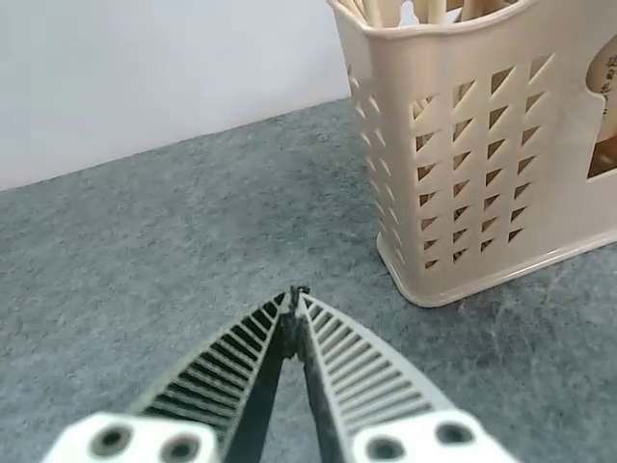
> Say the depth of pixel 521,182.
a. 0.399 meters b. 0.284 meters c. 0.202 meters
c. 0.202 meters
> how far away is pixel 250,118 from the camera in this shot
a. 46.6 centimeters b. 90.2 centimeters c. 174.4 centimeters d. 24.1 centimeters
a. 46.6 centimeters
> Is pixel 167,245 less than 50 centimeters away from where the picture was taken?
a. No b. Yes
b. Yes
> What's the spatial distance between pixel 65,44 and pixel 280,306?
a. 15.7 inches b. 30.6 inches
a. 15.7 inches
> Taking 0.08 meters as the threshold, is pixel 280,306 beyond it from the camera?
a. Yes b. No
a. Yes
